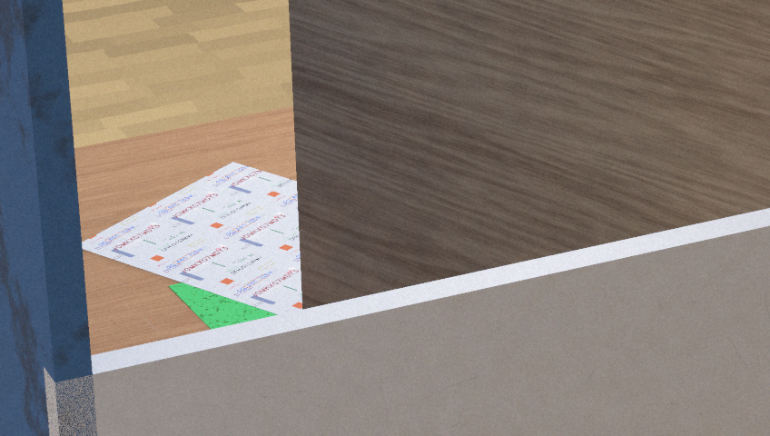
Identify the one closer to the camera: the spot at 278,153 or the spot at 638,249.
the spot at 638,249
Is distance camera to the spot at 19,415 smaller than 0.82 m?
no
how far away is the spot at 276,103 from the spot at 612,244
about 3.06 m
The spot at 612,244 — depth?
about 1.61 m
